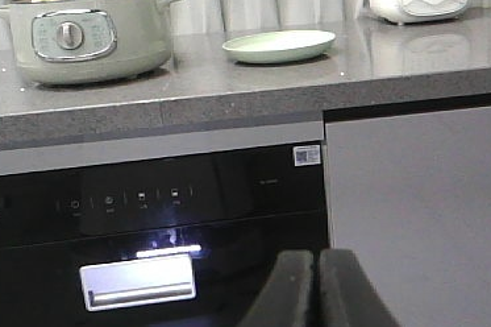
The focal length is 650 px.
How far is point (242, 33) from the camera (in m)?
1.480
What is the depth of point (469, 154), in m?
0.999
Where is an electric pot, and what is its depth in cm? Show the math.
Position in the image: (102, 37)
Edges: (13, 43), (169, 29)
Apparent size = sqrt((169 - 13)^2 + (43 - 29)^2) = 157 px
True size: about 23.7 cm
Distance from the camera = focal length * true size / apparent size = 650 * 23.7 / 157 = 98.1 cm
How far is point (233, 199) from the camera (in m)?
0.988
